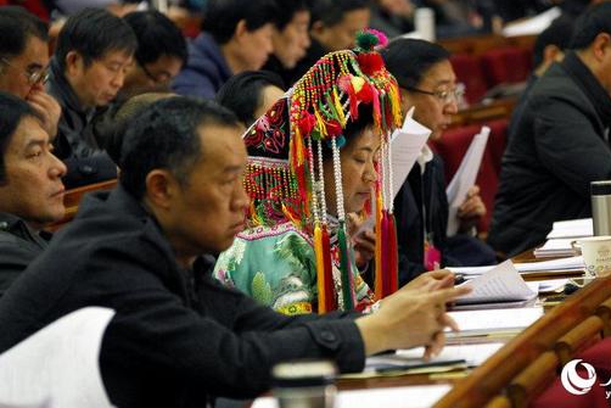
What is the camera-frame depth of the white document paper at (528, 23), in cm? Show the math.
Edge pixels: (502, 35), (561, 12)
Real size across the line of sight ≈ 36.2 cm
Size in pixels = √((561 − 502)² + (35 − 12)²) = 63 px
Focal length ≈ 2910 px
Depth = focal length × real size ÷ size in pixels = 2910 × 36.2 ÷ 63 = 1672.1 cm
